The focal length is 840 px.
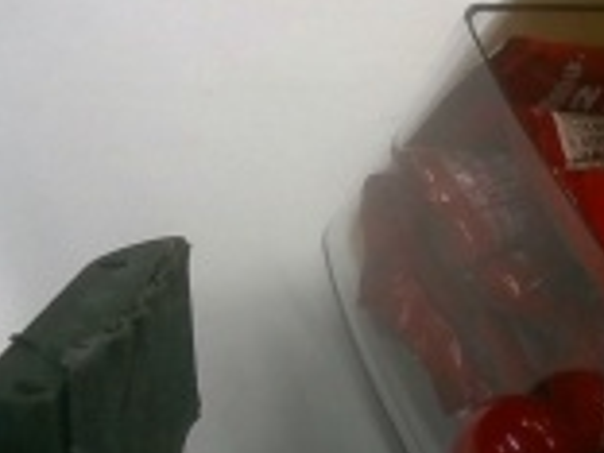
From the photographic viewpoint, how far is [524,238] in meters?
0.135

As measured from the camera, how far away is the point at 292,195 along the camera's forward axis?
20.8cm

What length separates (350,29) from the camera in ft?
0.869

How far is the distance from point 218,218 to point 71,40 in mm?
60

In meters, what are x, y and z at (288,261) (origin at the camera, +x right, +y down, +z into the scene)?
(-0.003, 0.008, 0.195)

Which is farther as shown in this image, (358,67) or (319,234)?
(358,67)

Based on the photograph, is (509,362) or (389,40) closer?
(509,362)

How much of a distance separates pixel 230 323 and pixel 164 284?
0.292ft

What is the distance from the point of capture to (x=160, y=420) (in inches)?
3.48

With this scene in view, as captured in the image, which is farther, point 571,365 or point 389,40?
point 389,40

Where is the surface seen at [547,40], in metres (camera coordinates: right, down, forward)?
(0.042, -0.032, 0.141)

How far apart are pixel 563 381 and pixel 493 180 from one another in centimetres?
3.7

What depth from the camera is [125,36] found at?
22.1 cm

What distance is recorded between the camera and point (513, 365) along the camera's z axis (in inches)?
5.38

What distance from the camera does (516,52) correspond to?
0.460 ft

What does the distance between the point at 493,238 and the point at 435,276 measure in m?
0.016

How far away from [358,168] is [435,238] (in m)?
0.074

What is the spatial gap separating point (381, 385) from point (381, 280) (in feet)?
0.084

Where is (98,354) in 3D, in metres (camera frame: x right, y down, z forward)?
(-0.017, 0.011, 0.075)

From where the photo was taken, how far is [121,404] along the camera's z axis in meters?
0.079

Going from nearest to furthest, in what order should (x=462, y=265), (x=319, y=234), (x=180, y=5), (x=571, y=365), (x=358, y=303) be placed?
(x=571, y=365)
(x=462, y=265)
(x=358, y=303)
(x=319, y=234)
(x=180, y=5)

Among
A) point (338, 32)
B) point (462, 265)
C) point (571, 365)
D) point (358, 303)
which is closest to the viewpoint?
point (571, 365)

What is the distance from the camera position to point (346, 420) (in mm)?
174
